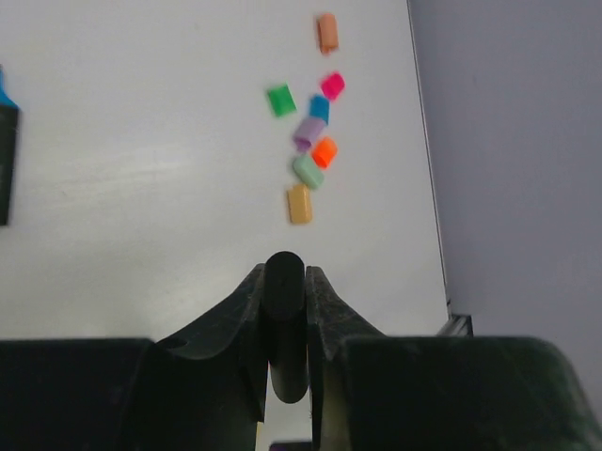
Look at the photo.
How far is the surface at (240, 215) from where the picture was taken?
14.2 in.

distance camera the surface at (274, 270)
The depth is 4.6 in.

For this image, determine the depth of the surface at (39, 122).
Somewhere near 9.4 in.

Is the surface at (511, 98) further back in the scene than the surface at (289, 339)?
yes

How far does the surface at (215, 170) lie from the point of view of this shot?
That's 13.4 in.

Less than 60 in from the camera: is that where the surface at (541, 193) is?
yes

